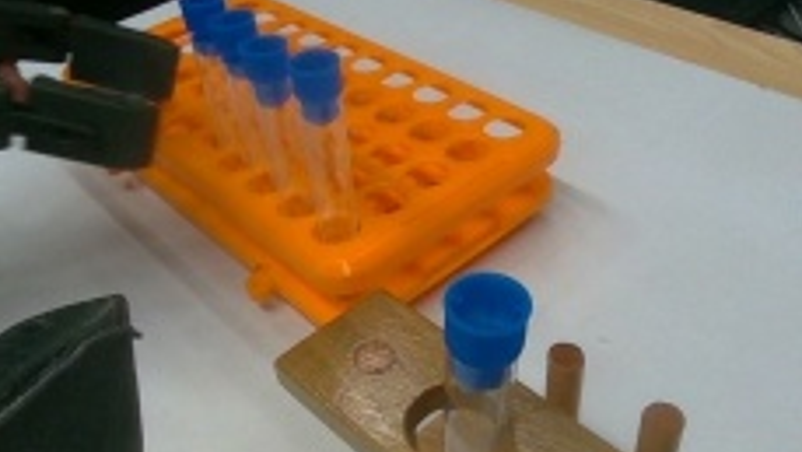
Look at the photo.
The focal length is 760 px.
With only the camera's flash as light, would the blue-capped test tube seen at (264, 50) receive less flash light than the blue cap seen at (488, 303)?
Yes

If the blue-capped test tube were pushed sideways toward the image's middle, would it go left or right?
Right

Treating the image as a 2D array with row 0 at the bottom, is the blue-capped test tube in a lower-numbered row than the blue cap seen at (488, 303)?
No

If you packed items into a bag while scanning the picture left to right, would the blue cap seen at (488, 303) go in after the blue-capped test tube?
Yes

